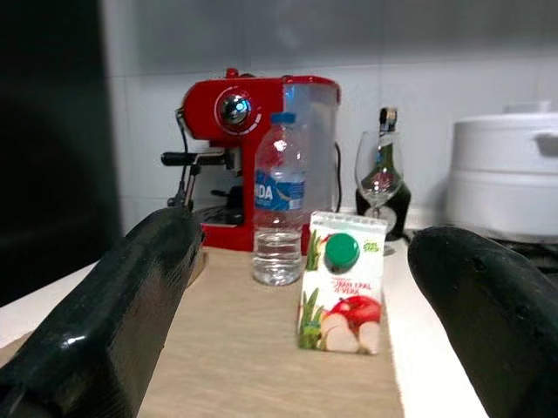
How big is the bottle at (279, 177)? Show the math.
Actual size ≈ 21.2 cm
Edge pixels: (278, 285), (281, 112)
Size in the image = √((281 − 278)² + (285 − 112)²) = 173 px
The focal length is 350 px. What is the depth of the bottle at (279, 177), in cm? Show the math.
Distance = focal length × actual size ÷ size in the image = 350 × 21.2 ÷ 173 = 42.9 cm
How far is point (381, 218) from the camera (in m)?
0.61
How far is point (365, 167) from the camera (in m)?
0.58
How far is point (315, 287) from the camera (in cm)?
30.4
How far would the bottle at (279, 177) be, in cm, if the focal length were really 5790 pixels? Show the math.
Distance = focal length × actual size ÷ size in the image = 5790 × 21.2 ÷ 173 = 709.5 cm
